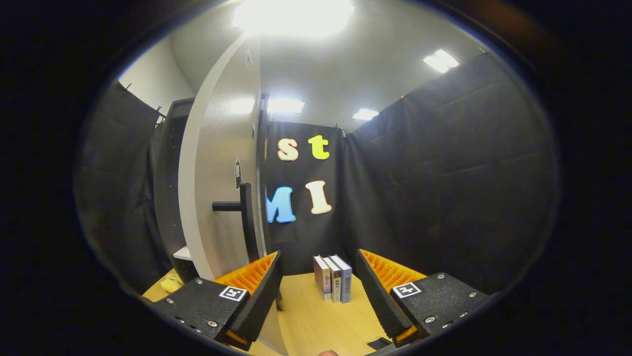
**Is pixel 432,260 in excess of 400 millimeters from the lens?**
yes

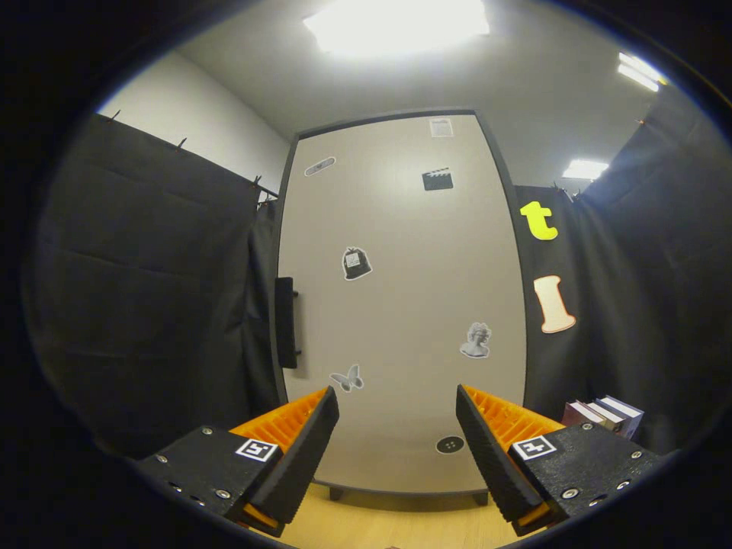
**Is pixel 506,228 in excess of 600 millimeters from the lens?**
no

